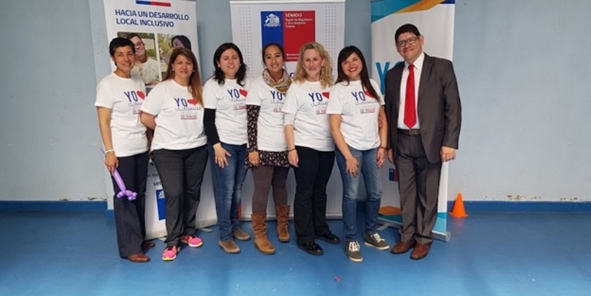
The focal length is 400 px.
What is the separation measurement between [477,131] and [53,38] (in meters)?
4.11

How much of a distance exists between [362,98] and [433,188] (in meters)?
0.85

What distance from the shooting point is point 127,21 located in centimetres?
305

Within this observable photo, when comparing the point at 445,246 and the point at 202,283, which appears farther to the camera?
the point at 445,246

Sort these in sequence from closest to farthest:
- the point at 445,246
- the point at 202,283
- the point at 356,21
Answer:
the point at 202,283, the point at 445,246, the point at 356,21

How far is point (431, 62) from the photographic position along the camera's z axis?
2.76 meters

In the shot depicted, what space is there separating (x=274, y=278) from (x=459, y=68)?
8.20 feet

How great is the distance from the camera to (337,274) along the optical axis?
2.68 m

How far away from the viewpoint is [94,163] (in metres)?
4.03

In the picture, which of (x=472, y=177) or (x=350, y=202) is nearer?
(x=350, y=202)

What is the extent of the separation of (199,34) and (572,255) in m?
3.55

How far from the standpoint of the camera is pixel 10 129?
157 inches

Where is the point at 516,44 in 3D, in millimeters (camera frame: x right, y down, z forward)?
(1986, -928, 3596)

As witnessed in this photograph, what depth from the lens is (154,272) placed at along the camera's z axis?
2.78m

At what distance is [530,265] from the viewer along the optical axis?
9.11 ft

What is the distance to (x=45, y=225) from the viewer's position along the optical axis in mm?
3674

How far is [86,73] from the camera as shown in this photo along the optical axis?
3.85 meters

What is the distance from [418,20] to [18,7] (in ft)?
11.9

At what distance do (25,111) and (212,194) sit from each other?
2101 mm

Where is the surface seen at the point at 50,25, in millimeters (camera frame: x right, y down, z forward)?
(-2316, -1158, 3777)

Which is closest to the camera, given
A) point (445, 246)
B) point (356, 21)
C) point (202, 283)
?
point (202, 283)

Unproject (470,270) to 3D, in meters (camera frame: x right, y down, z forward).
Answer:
(1.19, 0.83, 2.72)

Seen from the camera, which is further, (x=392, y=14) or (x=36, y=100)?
(x=36, y=100)
